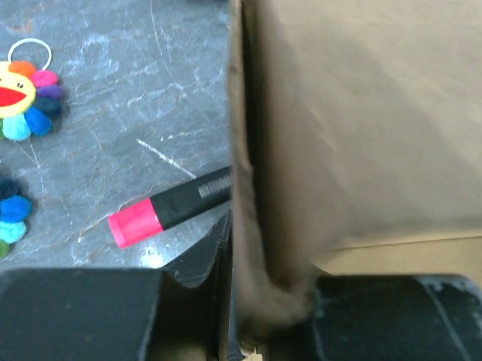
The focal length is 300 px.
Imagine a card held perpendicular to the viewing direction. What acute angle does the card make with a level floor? About 12°.
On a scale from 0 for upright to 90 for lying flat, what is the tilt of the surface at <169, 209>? About 86°.
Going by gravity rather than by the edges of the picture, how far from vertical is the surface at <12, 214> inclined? About 73°.
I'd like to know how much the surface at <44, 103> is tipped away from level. About 16°.
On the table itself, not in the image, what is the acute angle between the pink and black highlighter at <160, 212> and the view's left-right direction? About 26°.
